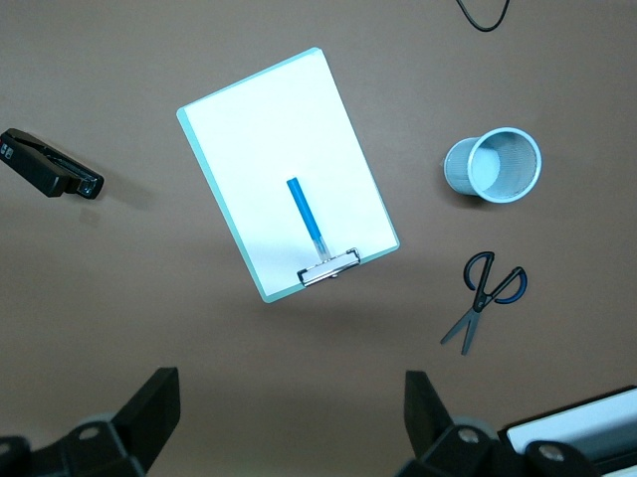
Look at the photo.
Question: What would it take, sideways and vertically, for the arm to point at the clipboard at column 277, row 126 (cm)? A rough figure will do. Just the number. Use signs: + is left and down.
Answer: 5, -18

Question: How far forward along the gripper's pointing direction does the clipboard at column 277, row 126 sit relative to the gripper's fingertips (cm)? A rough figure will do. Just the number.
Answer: 40

